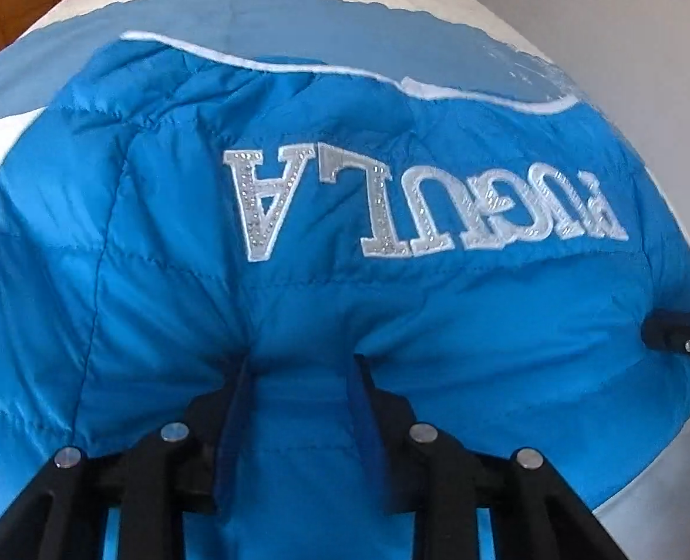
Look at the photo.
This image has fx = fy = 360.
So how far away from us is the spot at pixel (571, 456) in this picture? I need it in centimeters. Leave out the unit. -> 11.2
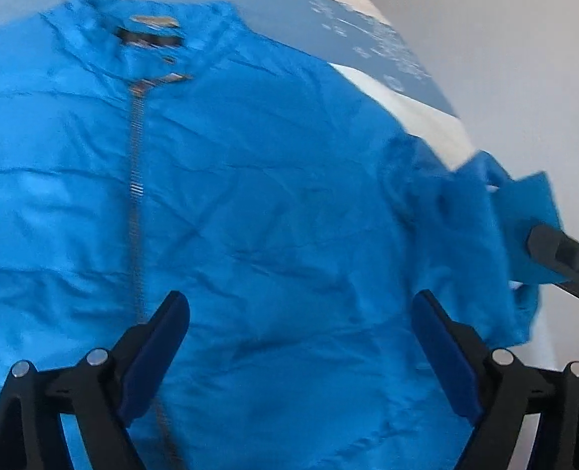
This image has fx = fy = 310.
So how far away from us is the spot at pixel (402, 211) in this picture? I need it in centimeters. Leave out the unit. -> 22.4
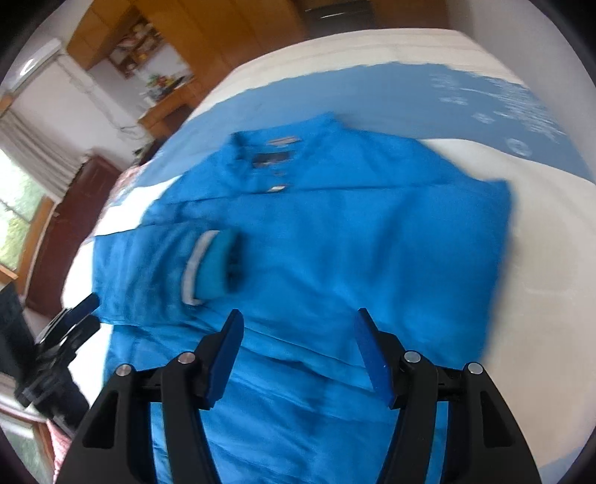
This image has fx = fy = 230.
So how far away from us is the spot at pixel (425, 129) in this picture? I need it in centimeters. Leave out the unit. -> 22.0
